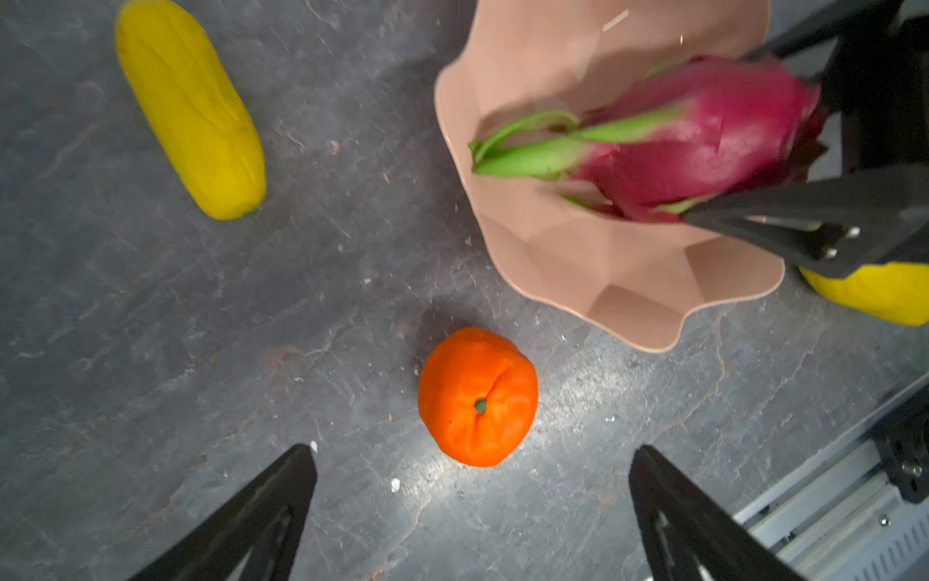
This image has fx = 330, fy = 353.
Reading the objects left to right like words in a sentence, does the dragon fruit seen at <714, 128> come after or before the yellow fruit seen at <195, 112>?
After
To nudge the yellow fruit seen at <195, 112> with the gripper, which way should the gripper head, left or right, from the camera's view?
Left
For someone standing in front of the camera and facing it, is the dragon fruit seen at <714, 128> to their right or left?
Left
